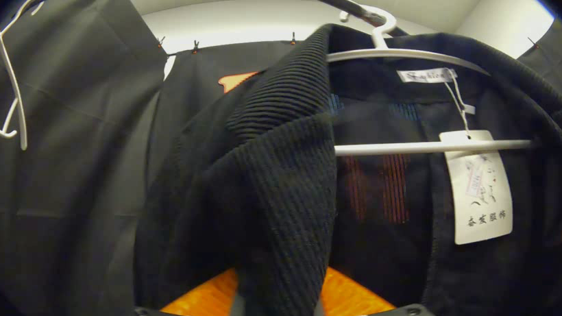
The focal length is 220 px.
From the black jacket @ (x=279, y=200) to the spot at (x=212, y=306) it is 6.3 centimetres.
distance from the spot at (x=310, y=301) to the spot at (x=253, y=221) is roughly 4.7 centimetres
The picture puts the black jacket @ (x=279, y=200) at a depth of 8.4 centimetres.
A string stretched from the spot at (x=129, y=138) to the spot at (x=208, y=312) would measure 94.4 centimetres.
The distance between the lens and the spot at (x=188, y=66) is 102.7 centimetres.
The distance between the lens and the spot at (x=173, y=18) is 133.6 centimetres.
